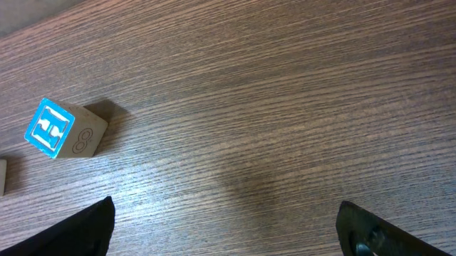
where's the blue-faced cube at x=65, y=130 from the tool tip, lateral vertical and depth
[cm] left by 9.9 cm, up by 1.1 cm, forward by 5.5 cm
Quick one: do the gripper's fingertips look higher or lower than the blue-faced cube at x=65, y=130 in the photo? lower
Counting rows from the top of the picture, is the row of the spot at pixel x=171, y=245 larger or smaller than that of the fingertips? larger
